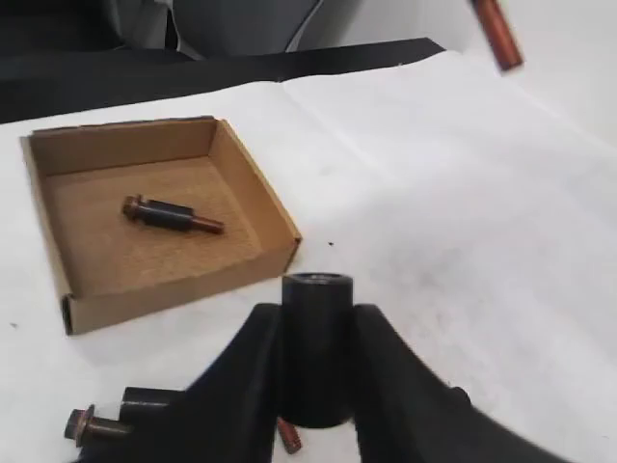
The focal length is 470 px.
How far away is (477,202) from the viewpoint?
49.9cm

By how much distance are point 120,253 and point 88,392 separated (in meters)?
0.101

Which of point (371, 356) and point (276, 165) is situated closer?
point (371, 356)

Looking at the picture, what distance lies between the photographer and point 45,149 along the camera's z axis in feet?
1.187

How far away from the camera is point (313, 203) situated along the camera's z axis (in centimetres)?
43.4

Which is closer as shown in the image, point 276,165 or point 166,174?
point 166,174

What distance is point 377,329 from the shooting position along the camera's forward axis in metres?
0.100

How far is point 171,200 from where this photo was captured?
38.9 cm

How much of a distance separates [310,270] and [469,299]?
0.134 meters

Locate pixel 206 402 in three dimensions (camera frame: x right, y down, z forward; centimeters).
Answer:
(-1.6, 3.0, 7.4)

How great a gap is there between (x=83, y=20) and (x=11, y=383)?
2096 millimetres

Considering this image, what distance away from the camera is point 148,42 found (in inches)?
67.21

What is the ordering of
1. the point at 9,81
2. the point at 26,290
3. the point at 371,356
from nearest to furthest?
the point at 371,356, the point at 26,290, the point at 9,81

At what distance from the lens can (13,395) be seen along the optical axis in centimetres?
25.6

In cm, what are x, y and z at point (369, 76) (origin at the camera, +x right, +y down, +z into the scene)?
(8.3, -18.5, 65.6)

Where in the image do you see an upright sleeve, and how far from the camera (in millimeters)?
(316, 300), 110 millimeters

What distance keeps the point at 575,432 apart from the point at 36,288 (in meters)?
0.368

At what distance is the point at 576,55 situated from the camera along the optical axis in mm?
683
